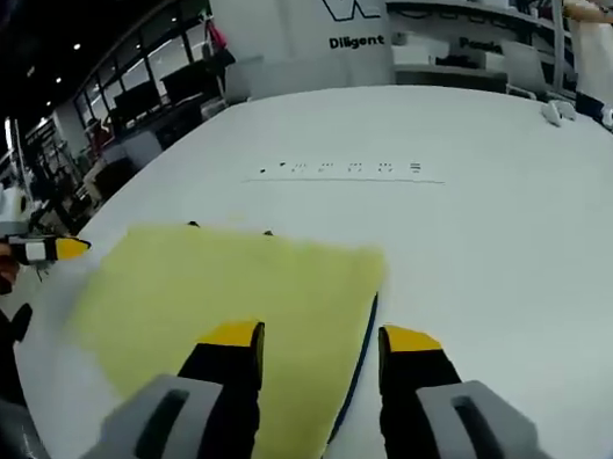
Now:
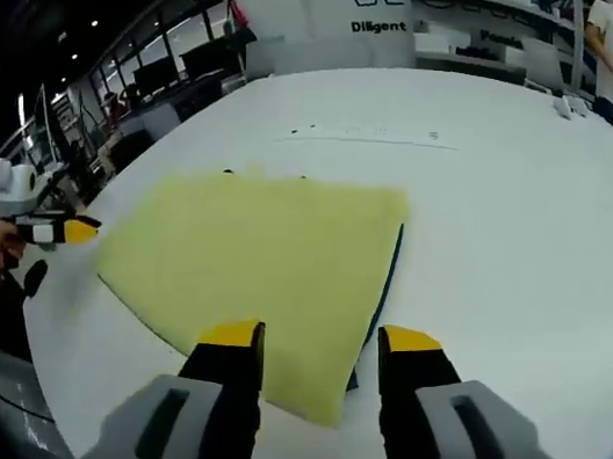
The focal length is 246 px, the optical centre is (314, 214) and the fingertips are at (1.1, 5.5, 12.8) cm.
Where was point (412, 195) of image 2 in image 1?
[390, 247]
